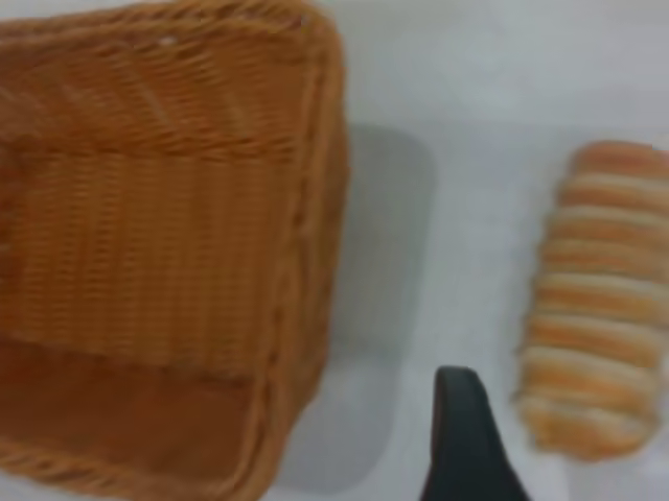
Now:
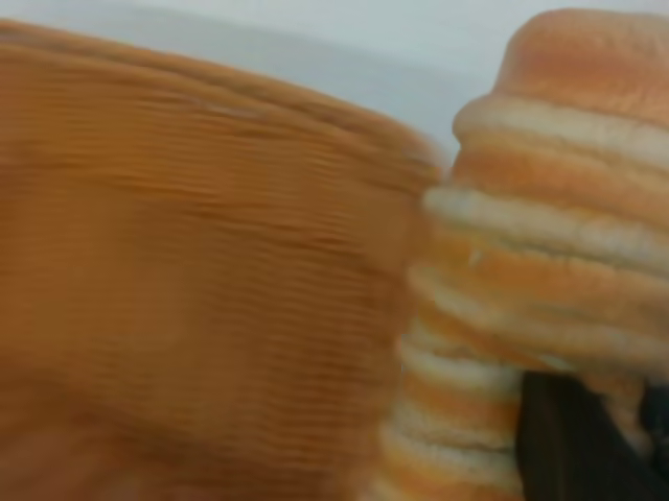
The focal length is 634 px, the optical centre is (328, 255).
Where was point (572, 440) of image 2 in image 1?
on the gripper
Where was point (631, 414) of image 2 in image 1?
on the gripper
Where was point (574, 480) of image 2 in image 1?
on the gripper
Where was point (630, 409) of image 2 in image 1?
on the gripper
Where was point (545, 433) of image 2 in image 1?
on the gripper
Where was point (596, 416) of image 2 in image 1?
on the gripper
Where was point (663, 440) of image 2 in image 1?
on the gripper
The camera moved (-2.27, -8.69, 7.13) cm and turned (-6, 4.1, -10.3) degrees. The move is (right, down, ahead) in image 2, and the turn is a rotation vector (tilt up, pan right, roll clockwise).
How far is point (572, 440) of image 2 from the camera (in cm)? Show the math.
Same point in image 1: it moves with the camera, so can't triangulate
Depth ≈ 9.6 cm
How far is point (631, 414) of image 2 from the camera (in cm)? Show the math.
Same point in image 1: it moves with the camera, so can't triangulate
Depth ≈ 11.3 cm
